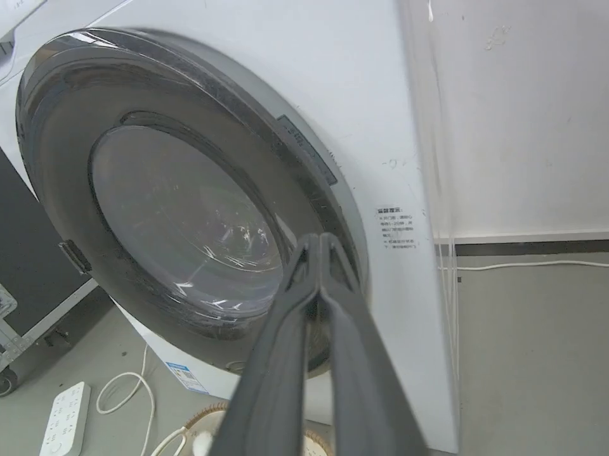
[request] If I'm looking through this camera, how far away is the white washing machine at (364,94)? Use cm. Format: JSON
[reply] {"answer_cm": 23.3}
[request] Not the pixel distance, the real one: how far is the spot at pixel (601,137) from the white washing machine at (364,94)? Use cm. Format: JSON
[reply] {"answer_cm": 70.1}
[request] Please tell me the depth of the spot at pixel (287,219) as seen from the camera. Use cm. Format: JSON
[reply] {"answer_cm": 28.0}
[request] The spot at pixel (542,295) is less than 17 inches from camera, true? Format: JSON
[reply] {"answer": false}
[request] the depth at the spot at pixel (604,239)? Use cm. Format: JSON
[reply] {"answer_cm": 72.3}
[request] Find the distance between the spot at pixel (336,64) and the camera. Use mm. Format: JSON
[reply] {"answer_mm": 229}
